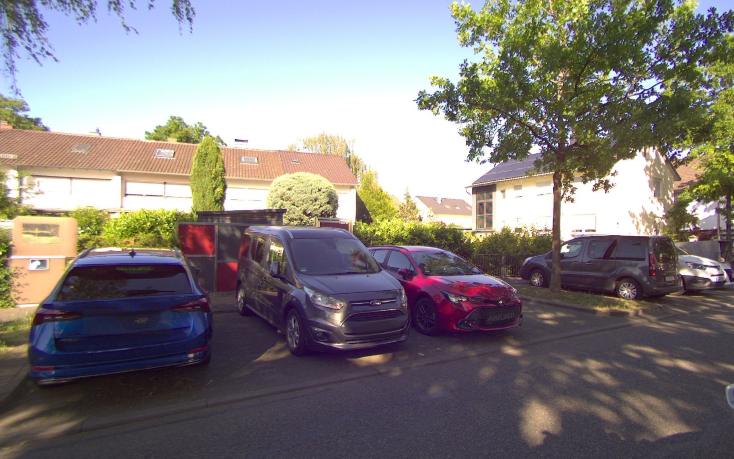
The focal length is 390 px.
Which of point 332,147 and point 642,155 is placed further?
point 332,147

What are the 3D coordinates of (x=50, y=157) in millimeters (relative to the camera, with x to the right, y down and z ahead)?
(-18415, -4053, 22765)

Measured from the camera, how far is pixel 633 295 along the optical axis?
34.2ft

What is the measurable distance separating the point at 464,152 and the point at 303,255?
7.32 meters

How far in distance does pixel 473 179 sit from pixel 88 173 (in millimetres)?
28793

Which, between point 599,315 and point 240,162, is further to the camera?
point 240,162

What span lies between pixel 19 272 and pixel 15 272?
71 mm

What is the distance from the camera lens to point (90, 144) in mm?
25360

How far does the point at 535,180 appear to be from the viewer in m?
30.6

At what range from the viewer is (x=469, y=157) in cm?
1300

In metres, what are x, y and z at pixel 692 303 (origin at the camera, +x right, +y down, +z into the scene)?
(8.22, 1.80, 9.92)

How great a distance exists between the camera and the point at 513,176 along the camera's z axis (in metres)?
31.3

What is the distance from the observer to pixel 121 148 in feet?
84.3

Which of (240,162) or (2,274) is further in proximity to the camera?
(240,162)

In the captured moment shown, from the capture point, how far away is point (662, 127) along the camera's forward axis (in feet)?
27.7

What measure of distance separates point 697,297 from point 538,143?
588cm

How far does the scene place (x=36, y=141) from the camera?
24269mm

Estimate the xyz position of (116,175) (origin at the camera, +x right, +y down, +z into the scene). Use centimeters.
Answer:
(-1515, -311, 2366)

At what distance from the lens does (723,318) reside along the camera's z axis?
796 cm

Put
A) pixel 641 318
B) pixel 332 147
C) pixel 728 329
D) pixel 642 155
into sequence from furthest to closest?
1. pixel 332 147
2. pixel 642 155
3. pixel 641 318
4. pixel 728 329

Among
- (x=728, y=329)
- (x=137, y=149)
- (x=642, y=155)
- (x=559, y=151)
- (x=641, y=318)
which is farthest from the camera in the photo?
(x=642, y=155)

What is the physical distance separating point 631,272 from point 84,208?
64.5 feet

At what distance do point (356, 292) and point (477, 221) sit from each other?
105 feet
